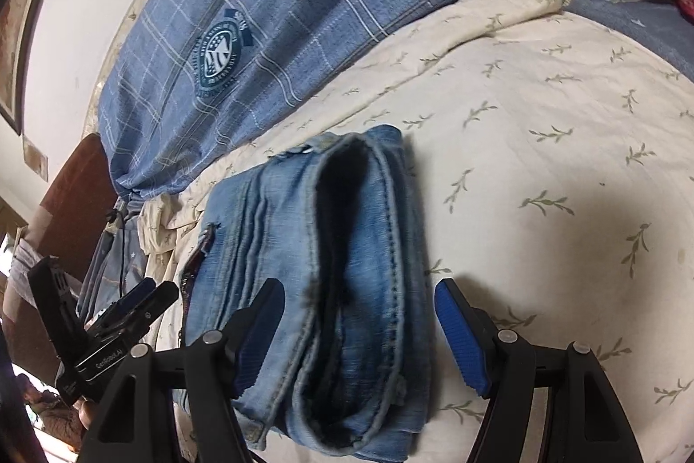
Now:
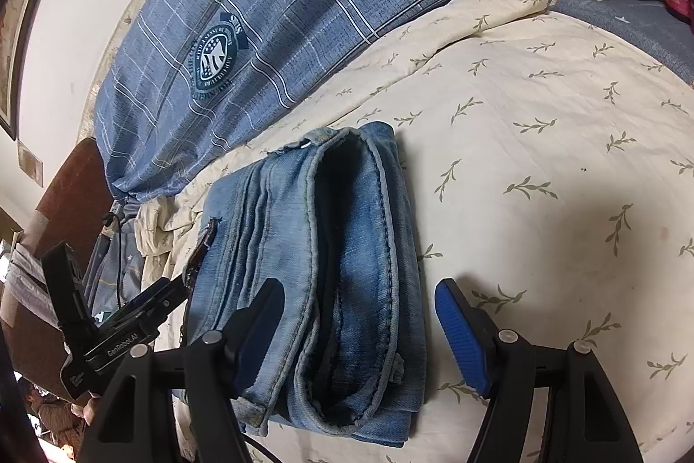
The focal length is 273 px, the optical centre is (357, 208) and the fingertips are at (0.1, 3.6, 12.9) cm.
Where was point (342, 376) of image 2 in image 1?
[342, 394]
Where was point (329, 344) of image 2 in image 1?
[330, 360]
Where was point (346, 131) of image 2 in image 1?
[350, 137]
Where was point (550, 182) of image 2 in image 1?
[567, 197]
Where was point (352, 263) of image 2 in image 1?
[356, 277]
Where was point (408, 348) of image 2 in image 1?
[412, 369]
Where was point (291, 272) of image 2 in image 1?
[292, 285]
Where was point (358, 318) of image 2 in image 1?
[361, 335]
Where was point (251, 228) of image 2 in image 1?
[250, 236]
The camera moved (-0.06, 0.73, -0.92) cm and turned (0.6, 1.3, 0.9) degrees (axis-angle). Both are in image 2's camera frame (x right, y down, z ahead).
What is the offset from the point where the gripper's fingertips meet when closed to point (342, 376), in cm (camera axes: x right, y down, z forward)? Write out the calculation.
Match in image 1: (342, 394)
Lens distortion: too large to triangulate
Estimated depth ≈ 11.7 cm
Right of the camera ≈ -0.7 cm
Down from the camera ≈ 8.3 cm
From the fingertips = (right, down, depth) − fingertips = (-0.7, 8.3, 11.7) − (0.1, 3.6, 12.9) = (-0.8, 4.7, -1.2) cm
Between the fingers? no
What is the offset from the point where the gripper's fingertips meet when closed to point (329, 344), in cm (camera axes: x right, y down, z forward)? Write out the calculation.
Match in image 1: (330, 360)
Lens distortion: too large to triangulate
Estimated depth ≈ 13.3 cm
Right of the camera ≈ -1.5 cm
Down from the camera ≈ 7.3 cm
From the fingertips = (right, down, depth) − fingertips = (-1.5, 7.3, 13.3) − (0.1, 3.6, 12.9) = (-1.6, 3.7, 0.4) cm
Between the fingers? no
